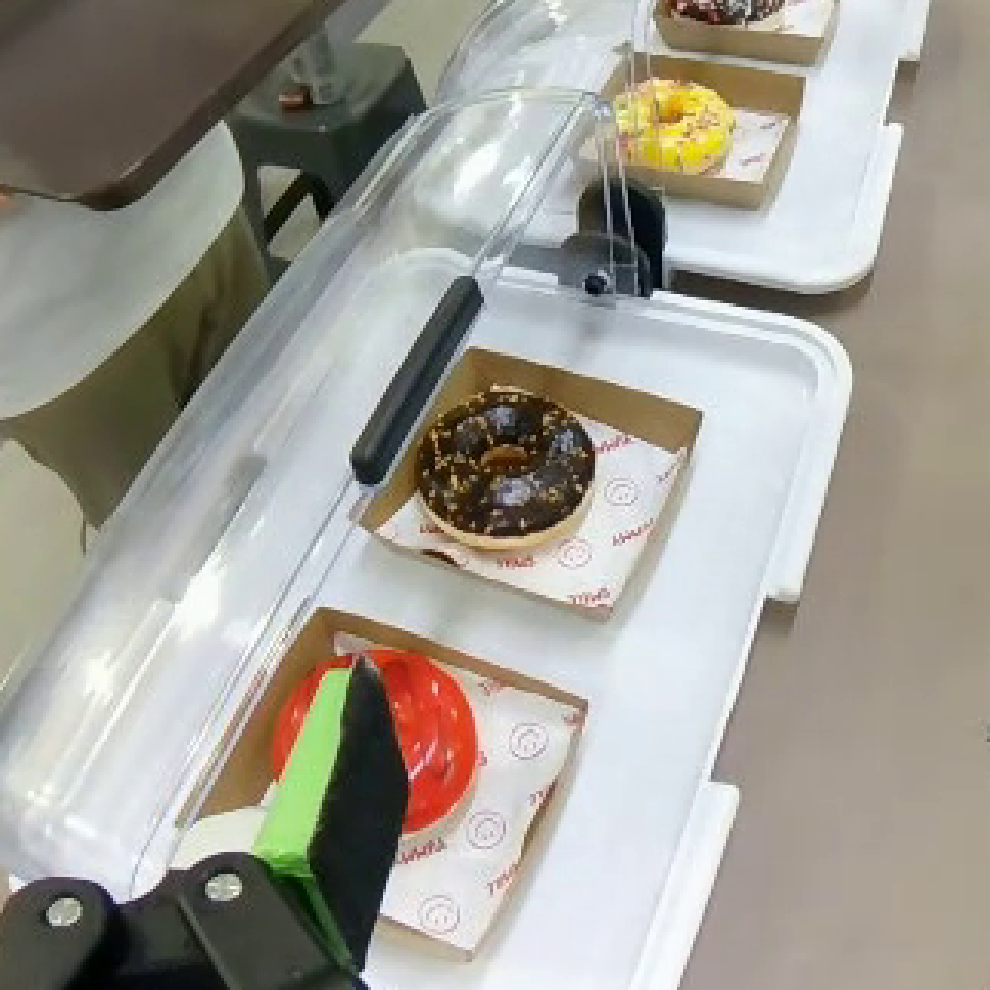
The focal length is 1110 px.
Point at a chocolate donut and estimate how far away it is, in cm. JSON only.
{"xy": [507, 464], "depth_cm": 56.2}
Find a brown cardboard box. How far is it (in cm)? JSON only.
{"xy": [669, 424], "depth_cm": 59.0}
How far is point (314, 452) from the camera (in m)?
0.395
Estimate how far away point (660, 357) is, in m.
0.635
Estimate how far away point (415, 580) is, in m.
0.545
